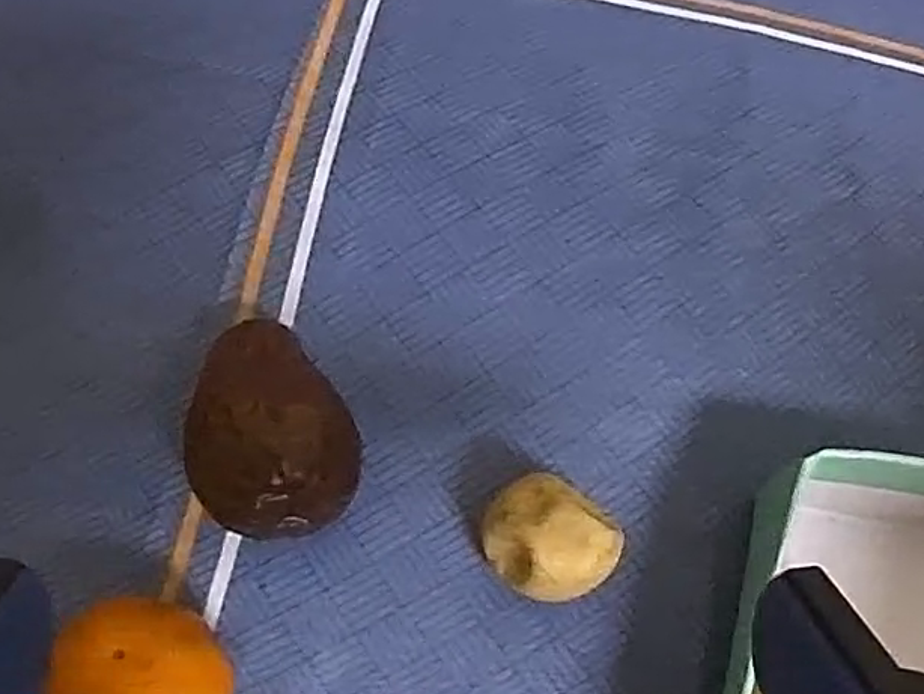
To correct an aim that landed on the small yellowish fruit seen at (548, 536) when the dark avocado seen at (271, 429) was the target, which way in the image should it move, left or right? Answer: left
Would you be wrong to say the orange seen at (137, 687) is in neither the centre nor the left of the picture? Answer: yes
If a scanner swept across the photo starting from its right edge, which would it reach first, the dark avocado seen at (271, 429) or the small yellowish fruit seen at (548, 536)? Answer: the small yellowish fruit
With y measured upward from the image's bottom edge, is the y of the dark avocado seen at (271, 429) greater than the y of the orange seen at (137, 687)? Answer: yes
